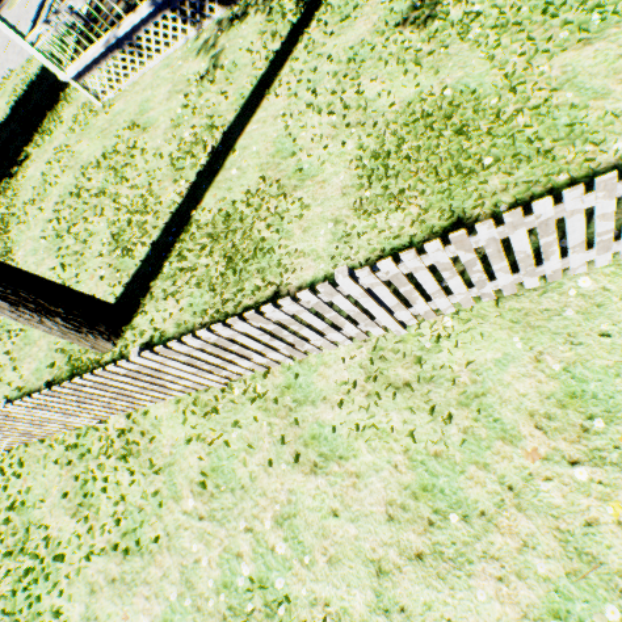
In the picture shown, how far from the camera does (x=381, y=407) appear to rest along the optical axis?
4.32 m

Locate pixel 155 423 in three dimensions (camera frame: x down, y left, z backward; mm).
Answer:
(1579, 2171, -6059)

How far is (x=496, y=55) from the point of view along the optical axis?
5232 mm

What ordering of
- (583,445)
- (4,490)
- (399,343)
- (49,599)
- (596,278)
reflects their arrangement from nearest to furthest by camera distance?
1. (583,445)
2. (596,278)
3. (399,343)
4. (49,599)
5. (4,490)

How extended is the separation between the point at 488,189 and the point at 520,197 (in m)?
0.39

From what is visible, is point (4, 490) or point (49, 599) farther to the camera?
point (4, 490)

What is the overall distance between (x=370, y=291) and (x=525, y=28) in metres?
4.24

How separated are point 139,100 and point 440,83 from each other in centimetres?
840

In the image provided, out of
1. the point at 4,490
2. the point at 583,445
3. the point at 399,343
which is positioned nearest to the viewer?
the point at 583,445

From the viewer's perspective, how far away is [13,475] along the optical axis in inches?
291

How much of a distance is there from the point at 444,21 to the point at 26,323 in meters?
7.52

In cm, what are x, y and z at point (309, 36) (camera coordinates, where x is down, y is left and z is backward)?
(-512, 2, -780)

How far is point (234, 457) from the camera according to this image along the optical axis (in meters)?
5.10

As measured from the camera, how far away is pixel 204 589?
4650 mm

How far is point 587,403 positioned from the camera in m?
3.36

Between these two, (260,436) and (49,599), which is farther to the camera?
(49,599)

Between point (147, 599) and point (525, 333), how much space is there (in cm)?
513

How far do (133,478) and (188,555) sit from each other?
1492mm

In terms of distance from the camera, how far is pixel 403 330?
440cm

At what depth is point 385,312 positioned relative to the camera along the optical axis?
402cm

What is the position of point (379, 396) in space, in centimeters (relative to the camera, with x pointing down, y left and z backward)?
(89, -73, -435)

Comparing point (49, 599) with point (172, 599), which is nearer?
point (172, 599)

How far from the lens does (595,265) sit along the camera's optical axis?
353cm
